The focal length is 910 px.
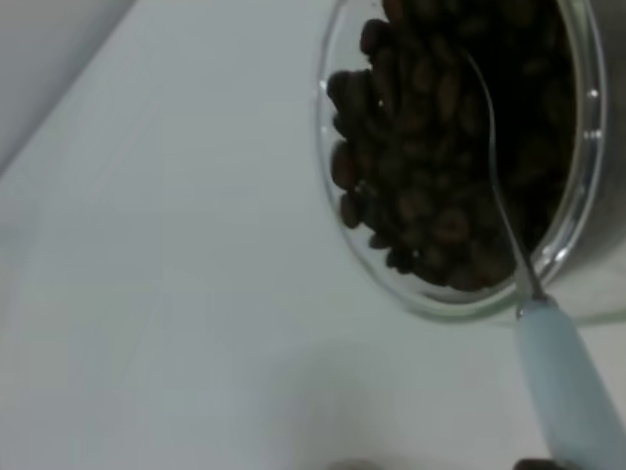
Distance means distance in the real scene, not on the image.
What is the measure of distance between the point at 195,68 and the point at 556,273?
0.297 metres

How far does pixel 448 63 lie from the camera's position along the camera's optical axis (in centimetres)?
19.3

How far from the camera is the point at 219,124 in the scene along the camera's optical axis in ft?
1.409

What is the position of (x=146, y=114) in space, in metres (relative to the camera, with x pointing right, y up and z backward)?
(-0.092, 0.066, -0.499)

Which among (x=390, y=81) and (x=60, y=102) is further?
(x=60, y=102)

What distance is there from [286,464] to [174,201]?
0.153 metres

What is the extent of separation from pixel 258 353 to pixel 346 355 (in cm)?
6.9

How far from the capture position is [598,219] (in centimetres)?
17.8

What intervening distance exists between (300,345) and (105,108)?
23.5 centimetres

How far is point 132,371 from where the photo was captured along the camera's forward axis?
54.3 cm

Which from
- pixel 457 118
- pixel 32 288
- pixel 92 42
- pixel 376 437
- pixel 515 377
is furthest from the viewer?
pixel 32 288

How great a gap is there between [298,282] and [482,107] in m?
0.202

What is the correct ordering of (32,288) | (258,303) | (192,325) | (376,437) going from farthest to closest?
(32,288) > (192,325) > (258,303) > (376,437)

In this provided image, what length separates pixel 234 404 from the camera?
1.442 ft

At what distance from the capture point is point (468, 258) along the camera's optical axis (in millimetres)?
197

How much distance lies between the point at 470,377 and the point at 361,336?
0.058 metres

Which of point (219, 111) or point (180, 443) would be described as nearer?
point (219, 111)

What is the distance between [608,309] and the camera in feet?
0.842

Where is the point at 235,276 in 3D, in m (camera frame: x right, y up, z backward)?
(-0.036, -0.019, -0.426)

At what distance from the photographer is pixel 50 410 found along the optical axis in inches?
27.20

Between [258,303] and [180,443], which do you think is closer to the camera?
[258,303]

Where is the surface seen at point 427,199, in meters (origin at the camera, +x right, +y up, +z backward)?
(0.025, 0.008, -0.201)

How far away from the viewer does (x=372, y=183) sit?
0.213 metres
